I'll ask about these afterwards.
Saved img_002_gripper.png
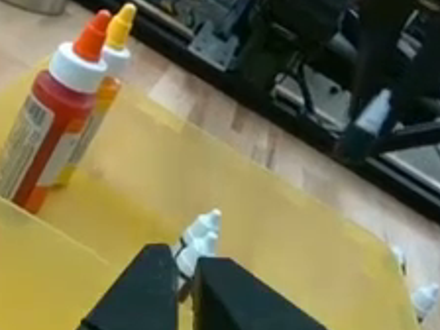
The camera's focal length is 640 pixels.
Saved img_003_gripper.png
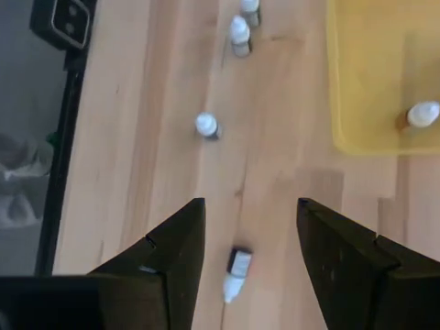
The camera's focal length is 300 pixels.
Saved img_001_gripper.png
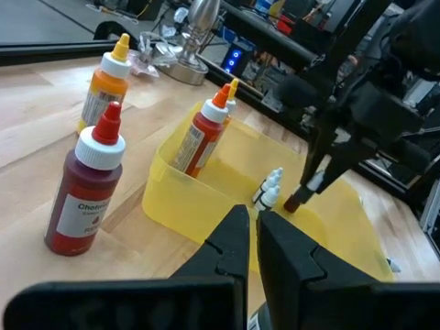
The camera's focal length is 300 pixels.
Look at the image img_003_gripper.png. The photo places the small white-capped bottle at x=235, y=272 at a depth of 25.5 centimetres.
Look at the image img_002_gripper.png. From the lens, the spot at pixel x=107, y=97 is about 37.9 centimetres away.
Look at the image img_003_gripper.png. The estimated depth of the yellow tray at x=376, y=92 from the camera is 26.5 centimetres.
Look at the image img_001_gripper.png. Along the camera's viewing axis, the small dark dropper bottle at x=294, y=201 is 39.7 centimetres out.
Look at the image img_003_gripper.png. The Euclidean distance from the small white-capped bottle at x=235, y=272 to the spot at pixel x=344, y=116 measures 17.0 centimetres.
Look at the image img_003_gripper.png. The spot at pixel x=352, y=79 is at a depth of 27.1 centimetres.
